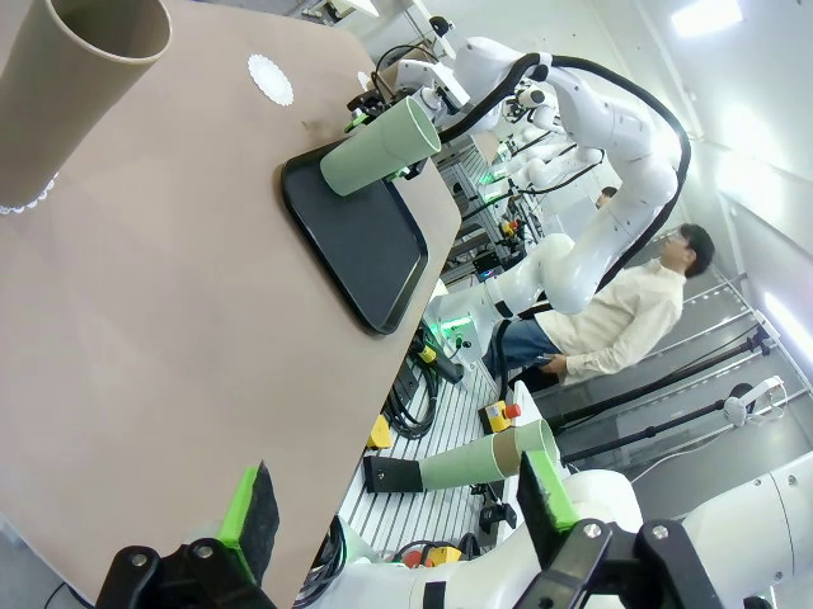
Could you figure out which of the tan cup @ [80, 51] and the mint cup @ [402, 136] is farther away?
mint cup

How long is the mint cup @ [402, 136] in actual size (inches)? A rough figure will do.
7

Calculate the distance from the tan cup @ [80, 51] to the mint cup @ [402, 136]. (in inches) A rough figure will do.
18

